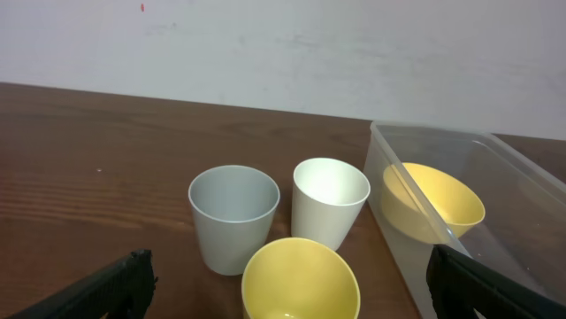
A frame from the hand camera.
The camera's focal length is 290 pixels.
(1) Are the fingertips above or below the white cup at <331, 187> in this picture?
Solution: Below
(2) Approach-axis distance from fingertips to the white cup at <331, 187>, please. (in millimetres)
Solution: 205 millimetres
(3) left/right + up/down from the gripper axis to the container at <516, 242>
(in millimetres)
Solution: Right 279 millimetres, down 168 millimetres
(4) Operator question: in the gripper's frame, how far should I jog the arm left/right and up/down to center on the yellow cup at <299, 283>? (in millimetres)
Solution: Right 12 millimetres, down 115 millimetres
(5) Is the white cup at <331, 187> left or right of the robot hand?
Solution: Right
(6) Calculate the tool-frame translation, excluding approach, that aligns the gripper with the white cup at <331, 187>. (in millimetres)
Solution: Right 51 millimetres, down 97 millimetres
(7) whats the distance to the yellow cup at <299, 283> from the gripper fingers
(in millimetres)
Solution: 146 millimetres
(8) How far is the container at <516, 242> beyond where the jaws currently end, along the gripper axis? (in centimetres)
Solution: 19.5 centimetres
